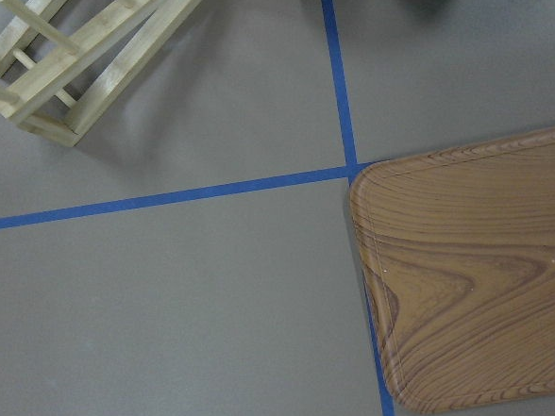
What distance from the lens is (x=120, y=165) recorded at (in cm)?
40.6

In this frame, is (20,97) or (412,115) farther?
(412,115)

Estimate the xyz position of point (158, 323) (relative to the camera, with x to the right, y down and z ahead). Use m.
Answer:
(-0.109, 0.105, 0.398)

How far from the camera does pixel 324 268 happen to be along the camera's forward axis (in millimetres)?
389

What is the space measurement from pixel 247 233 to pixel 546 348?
266mm

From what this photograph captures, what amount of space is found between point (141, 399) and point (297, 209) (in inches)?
8.80

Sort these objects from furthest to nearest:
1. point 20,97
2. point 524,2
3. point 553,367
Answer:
1. point 524,2
2. point 553,367
3. point 20,97

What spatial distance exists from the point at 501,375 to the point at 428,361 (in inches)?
2.36

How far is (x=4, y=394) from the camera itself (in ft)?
1.328

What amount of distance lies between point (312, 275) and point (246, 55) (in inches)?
8.22

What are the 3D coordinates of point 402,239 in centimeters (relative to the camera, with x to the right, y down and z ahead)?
(10.6, 2.6, 37.4)

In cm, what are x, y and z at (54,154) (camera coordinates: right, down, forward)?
(-21.1, -5.1, 41.0)

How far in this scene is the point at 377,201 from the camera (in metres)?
0.376

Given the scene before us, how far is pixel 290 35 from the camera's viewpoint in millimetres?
399

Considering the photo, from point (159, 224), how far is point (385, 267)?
0.205 meters

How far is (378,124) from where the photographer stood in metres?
0.390

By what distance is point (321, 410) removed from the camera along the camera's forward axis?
1.258 feet

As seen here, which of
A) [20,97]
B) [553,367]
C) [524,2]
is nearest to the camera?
[20,97]

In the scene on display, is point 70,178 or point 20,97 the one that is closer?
point 20,97

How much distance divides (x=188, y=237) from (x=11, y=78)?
232 millimetres

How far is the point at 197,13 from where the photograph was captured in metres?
0.405

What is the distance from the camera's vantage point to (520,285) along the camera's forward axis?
0.366 meters

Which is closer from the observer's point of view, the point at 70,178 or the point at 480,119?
the point at 480,119
